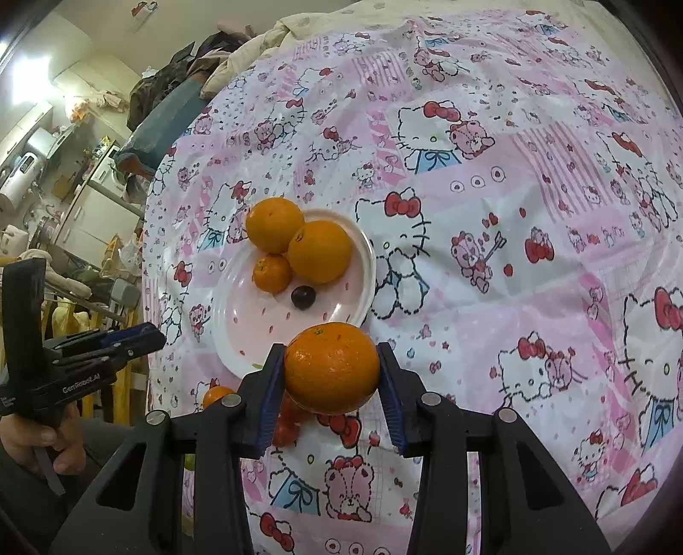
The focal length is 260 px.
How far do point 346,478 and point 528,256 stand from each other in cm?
23.8

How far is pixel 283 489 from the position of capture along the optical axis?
0.19 m

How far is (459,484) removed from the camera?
42 mm

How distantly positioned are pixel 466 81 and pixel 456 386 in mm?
386

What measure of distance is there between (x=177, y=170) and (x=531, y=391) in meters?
0.66

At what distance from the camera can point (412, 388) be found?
0.08m

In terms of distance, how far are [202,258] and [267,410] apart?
343 mm

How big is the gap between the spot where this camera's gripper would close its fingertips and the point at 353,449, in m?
0.12

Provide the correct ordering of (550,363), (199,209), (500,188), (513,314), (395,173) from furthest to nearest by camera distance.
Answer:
(199,209), (395,173), (500,188), (513,314), (550,363)

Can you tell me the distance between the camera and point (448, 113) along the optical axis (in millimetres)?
254

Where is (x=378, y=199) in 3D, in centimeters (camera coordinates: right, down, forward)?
(5.1, -9.0, 26.6)

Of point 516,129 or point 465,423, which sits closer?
point 465,423

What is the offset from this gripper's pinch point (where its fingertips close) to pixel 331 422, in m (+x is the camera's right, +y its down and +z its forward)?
(-0.001, 0.085, 0.080)

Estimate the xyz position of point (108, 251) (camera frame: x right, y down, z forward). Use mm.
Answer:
(-1842, -270, 1593)

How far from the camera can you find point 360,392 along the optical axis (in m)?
0.10

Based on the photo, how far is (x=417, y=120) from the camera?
280 millimetres

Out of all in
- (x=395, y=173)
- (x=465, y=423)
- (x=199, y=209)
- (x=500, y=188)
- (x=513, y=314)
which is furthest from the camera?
(x=199, y=209)

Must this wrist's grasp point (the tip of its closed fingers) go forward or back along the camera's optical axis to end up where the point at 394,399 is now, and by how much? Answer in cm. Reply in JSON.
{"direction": "back", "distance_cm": 5.0}

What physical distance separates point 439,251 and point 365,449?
17.6 cm

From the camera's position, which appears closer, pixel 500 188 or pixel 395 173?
pixel 500 188

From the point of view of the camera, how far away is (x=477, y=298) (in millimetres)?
191

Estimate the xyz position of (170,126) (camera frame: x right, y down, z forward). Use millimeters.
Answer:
(-405, -397, 483)

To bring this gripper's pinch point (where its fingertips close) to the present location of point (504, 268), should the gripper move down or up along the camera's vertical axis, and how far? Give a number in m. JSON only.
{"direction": "up", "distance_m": 0.050}

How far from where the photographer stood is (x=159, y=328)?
351 mm

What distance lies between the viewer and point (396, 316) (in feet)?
0.70

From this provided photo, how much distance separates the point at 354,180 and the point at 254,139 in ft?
0.82

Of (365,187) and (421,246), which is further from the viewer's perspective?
(365,187)
